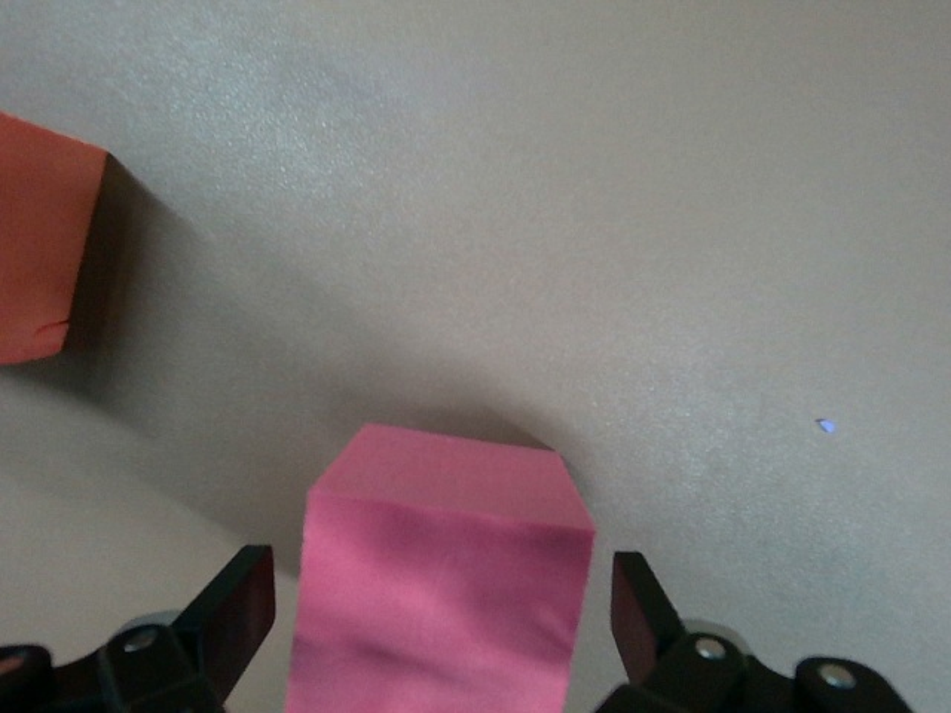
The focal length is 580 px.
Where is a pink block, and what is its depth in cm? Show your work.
Pixel: (434, 594)
Opposite edges: (302, 565), (583, 594)
Apparent size = sqrt((583 - 302)**2 + (594 - 565)**2) = 282 px
True size ~ 5.8 cm
Distance = focal length * true size / apparent size = 580 * 5.8 / 282 = 11.9 cm
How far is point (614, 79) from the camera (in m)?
0.16
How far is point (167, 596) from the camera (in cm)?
18.1
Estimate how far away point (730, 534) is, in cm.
18.2
